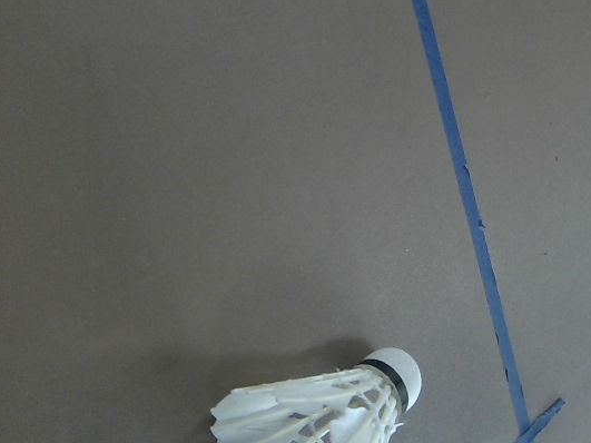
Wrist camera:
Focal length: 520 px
Prompt: Estimate depth: the spot at pixel 133,1.
Response: 6.8 inches.

Prompt: What depth would a depth sensor at the camera report for the spot at pixel 271,315?
Response: 8.2 inches.

Prompt: The spot at pixel 39,213 or the spot at pixel 336,125, which one's closer?
Response: The spot at pixel 39,213.

